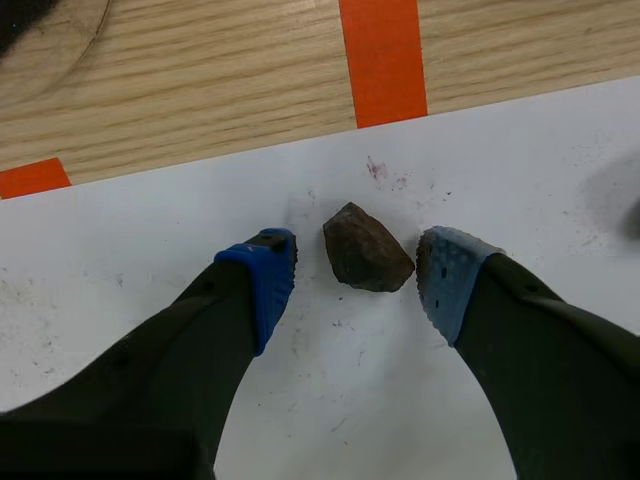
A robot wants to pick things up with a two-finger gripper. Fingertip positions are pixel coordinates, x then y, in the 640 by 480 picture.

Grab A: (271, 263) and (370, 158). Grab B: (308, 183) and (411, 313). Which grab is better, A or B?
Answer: B

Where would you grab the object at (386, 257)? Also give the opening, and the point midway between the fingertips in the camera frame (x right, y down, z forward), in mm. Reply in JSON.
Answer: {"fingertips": [[308, 299], [421, 207]], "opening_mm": 43, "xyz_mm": [12, 2, 115]}

